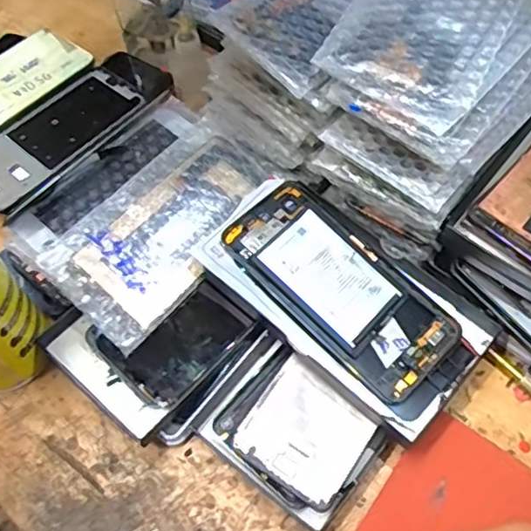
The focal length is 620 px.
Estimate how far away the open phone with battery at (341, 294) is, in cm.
42.5
